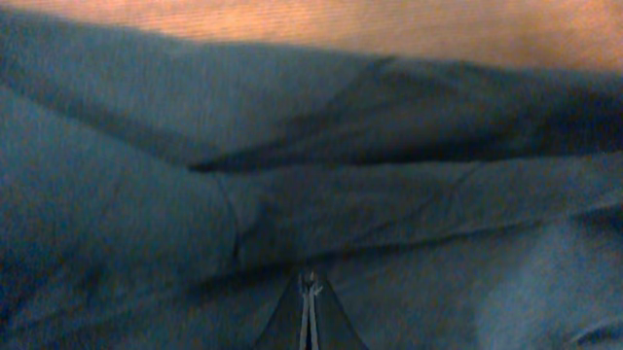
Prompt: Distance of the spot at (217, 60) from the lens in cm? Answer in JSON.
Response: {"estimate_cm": 12.6}

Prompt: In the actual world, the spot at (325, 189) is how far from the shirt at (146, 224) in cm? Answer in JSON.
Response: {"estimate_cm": 6.3}

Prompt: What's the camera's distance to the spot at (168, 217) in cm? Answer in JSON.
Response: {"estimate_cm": 10.4}

